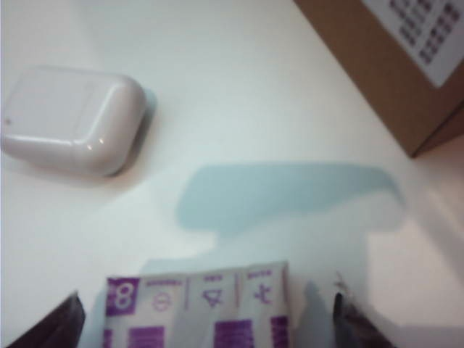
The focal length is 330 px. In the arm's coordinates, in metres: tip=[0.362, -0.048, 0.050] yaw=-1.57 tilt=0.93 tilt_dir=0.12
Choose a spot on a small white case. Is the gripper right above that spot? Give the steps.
Small white case: at (71, 120)
Where the gripper would land: (205, 306)
Error right in the image ≈ -0.052 m
Error up in the image ≈ 0.062 m
Image right, in the arm's axes = (cos(yaw), sin(yaw)) = (cos(-1.57), sin(-1.57)) = (0.001, -1.000)
Image up, in the arm's axes = (-sin(yaw), cos(yaw)) = (1.000, 0.001)
Move = error right * image right + error up * image up = -0.052 * (0.001, -1.000) + 0.062 * (1.000, 0.001) = (0.062, 0.052) m
Goal = tip + move = (0.362, -0.048) + (0.062, 0.052) = (0.424, 0.004) m
Length of the move = sqrt(0.062^2 + 0.052^2) = 0.081 m
Lined up (within 0.02 m)? 0.081 >= 0.02, so no
